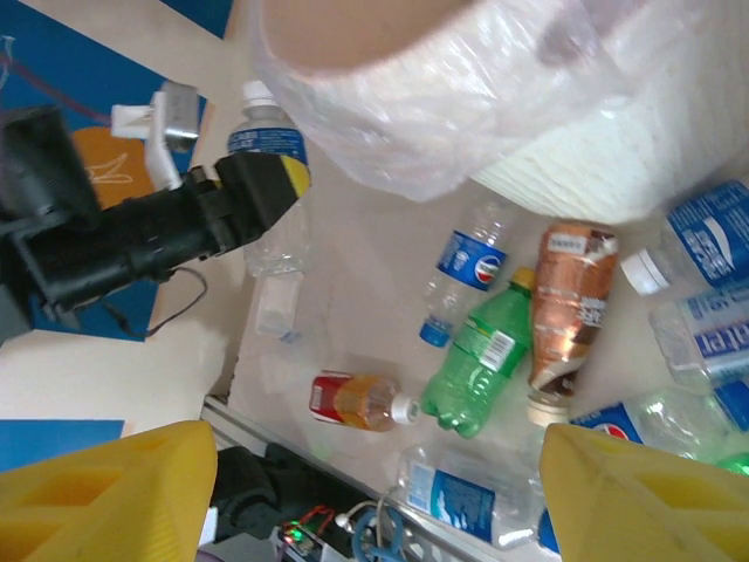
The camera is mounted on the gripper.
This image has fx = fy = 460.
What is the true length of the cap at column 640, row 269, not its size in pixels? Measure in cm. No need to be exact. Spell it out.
three centimetres

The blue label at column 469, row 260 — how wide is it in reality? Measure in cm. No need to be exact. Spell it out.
five centimetres

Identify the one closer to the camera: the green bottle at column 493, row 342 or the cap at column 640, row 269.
the cap

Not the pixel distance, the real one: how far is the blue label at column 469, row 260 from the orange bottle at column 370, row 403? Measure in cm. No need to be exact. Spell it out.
eighteen centimetres

